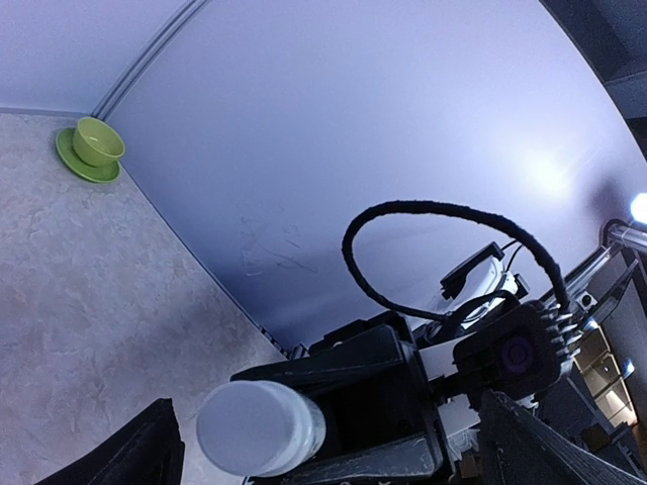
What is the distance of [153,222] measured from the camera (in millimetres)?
638

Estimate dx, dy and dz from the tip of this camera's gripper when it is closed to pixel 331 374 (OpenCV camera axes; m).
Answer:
(0.001, 0.002, 0.044)

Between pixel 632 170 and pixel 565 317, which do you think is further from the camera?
pixel 632 170

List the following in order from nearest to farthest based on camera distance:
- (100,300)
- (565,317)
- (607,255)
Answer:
(565,317) → (100,300) → (607,255)

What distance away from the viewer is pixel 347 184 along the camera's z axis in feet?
2.31

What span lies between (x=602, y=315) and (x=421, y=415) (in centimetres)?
63.9

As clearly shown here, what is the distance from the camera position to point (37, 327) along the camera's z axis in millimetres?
304

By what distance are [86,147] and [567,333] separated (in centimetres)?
68.4

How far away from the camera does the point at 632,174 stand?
24.05 inches

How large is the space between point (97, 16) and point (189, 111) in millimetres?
297

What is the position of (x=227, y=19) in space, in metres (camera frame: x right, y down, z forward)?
(-0.211, -0.487, 0.654)

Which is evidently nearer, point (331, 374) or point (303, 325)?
point (331, 374)

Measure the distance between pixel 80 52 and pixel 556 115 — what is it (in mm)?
975

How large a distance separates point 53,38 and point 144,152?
0.35m

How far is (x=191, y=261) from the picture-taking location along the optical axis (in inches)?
26.32

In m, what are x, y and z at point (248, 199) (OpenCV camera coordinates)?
(-0.160, -0.091, 0.735)

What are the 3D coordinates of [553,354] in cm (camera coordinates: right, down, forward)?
(8.4, 4.1, 10.9)

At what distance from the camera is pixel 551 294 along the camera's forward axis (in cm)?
69.6

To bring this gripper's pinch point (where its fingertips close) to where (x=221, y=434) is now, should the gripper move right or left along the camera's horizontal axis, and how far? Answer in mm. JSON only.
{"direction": "left", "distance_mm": 30}

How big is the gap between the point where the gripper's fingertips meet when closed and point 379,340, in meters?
0.07

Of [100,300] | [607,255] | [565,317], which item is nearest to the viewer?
[565,317]

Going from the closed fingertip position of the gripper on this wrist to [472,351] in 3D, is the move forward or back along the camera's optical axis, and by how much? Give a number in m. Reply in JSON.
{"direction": "forward", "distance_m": 0.045}

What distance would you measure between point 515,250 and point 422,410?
0.65 metres

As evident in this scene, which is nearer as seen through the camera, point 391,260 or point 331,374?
point 331,374

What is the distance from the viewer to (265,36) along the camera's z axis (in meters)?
0.66

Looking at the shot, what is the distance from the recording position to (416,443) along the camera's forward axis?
134mm

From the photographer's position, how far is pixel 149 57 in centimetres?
67.1
